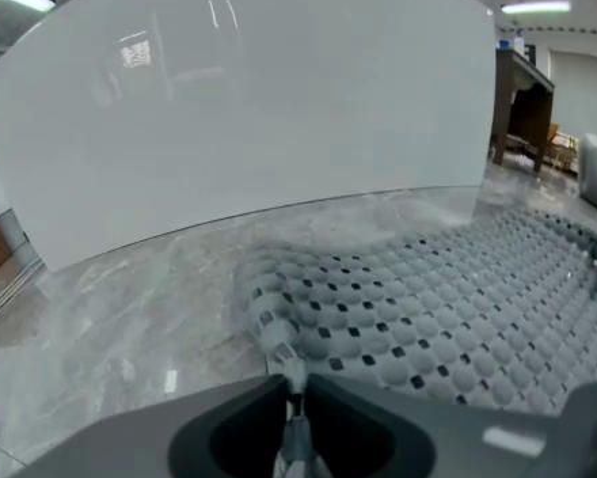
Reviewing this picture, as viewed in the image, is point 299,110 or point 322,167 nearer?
point 299,110

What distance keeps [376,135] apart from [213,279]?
1.361 ft

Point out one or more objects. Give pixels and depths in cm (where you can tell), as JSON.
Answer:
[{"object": "large white curved panel", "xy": [234, 91], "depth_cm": 31.3}, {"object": "mat", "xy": [463, 322]}]

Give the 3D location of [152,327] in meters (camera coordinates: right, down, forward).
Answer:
(-0.157, 0.091, 0.177)

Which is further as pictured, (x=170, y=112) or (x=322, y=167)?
(x=322, y=167)

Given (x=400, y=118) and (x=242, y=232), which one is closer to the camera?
(x=242, y=232)

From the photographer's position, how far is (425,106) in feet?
1.296

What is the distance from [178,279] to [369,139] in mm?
436

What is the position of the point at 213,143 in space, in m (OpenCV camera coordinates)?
(-0.149, -0.176, 0.345)

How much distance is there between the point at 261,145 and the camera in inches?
14.52

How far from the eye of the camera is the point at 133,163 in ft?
1.037

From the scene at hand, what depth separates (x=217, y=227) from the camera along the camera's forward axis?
377 millimetres

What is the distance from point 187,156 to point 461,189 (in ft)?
2.151

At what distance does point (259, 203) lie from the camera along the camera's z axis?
416 mm

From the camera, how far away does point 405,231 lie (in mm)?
297

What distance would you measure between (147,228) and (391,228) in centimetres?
46.3

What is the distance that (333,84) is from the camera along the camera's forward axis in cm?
34.4

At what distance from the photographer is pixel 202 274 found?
9.83 inches
